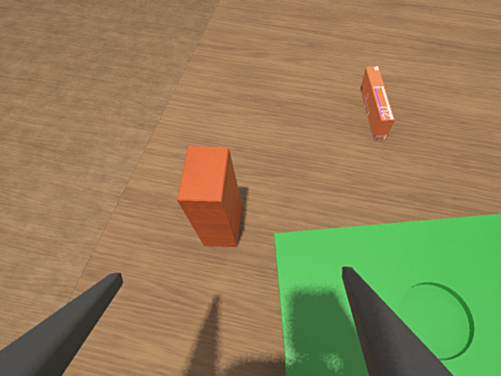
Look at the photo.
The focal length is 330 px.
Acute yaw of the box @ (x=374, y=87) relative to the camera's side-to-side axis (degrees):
88°
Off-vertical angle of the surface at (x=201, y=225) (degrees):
0°
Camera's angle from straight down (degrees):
32°
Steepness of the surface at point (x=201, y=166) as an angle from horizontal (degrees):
0°
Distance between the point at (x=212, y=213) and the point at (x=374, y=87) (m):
0.195 metres
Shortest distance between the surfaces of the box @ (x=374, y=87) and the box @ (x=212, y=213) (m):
0.136 metres
